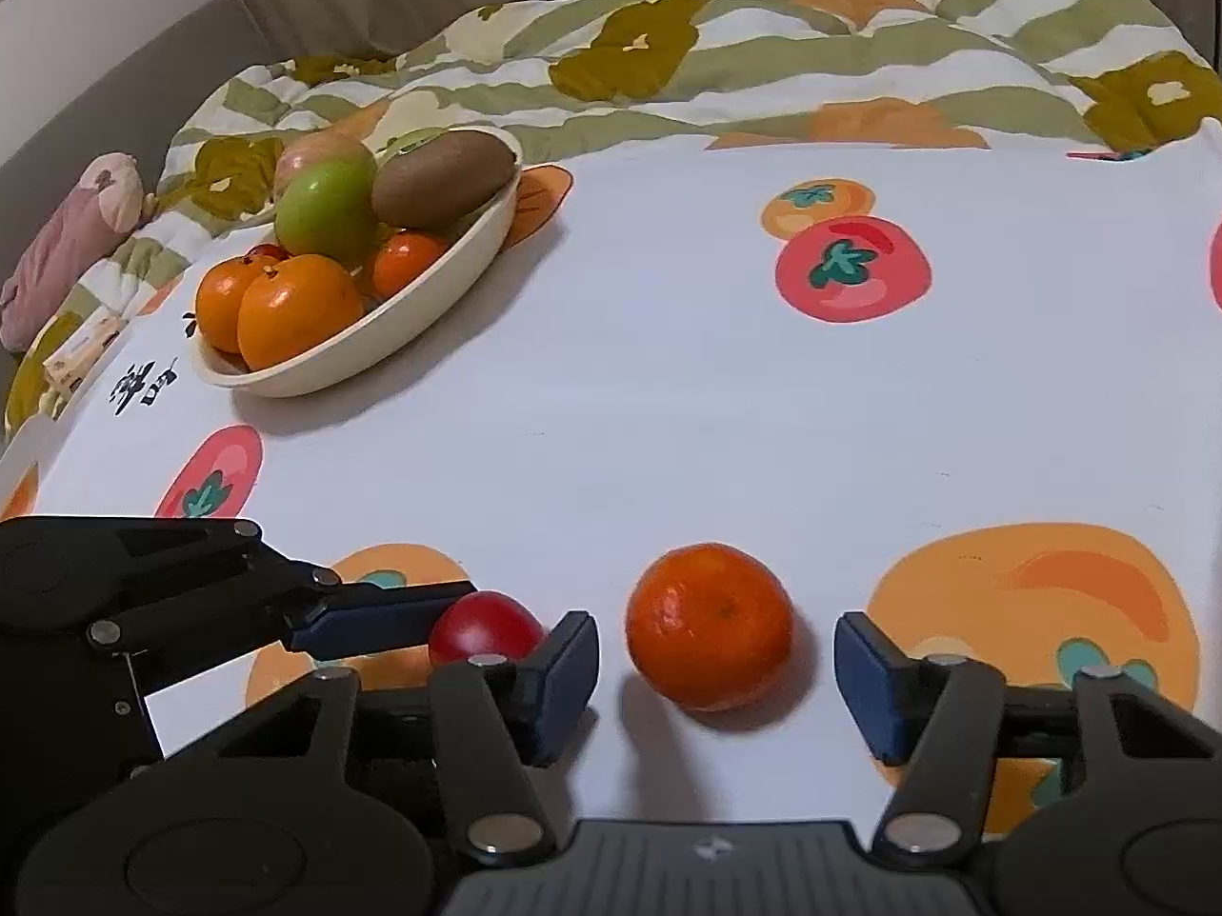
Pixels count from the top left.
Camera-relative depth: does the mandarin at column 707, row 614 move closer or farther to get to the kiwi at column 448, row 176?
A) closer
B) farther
B)

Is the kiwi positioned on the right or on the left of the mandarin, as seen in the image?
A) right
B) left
B)

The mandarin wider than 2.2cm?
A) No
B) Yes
B)

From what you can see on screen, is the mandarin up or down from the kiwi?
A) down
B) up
A)

